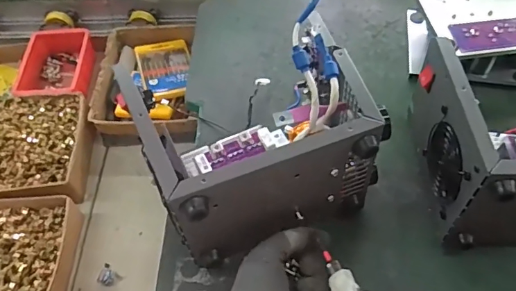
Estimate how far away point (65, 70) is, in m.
0.72
